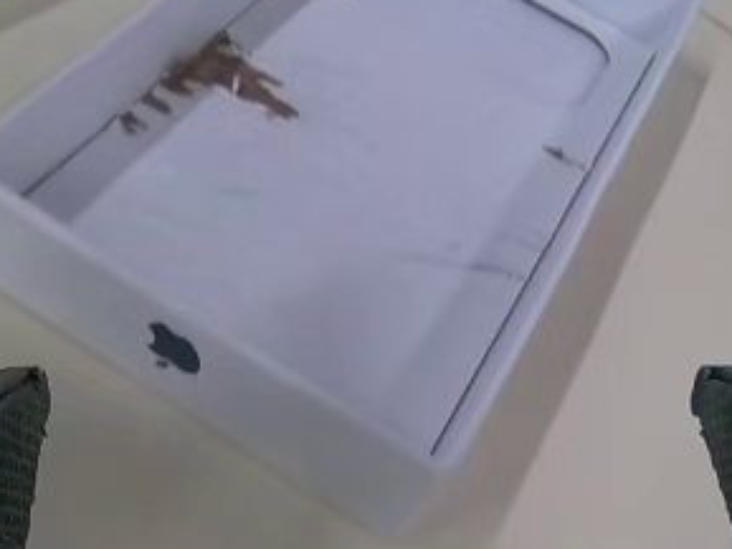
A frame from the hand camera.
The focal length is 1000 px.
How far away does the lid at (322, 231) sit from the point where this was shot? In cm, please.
22
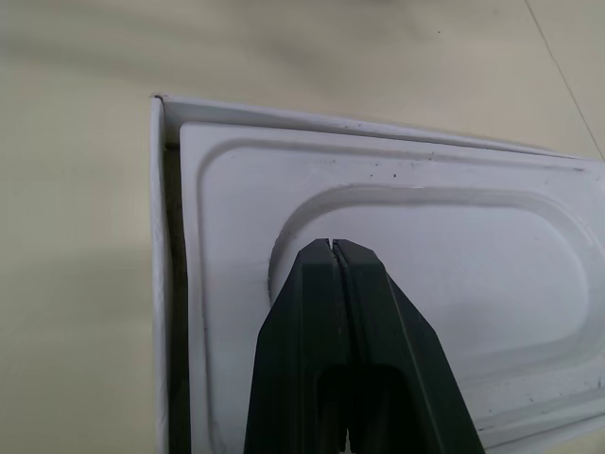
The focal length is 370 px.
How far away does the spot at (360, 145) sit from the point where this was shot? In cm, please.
12
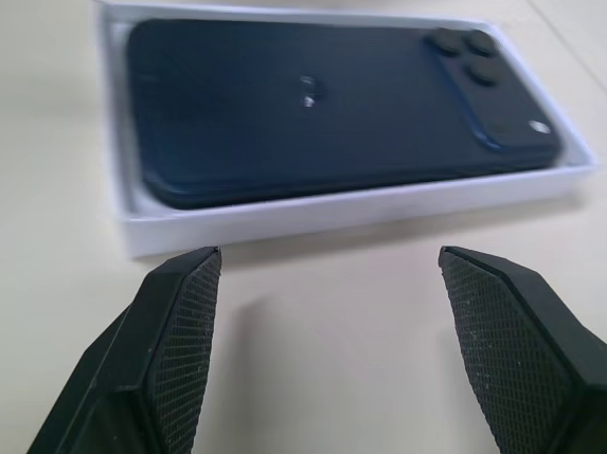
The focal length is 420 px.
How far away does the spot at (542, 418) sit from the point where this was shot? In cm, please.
6
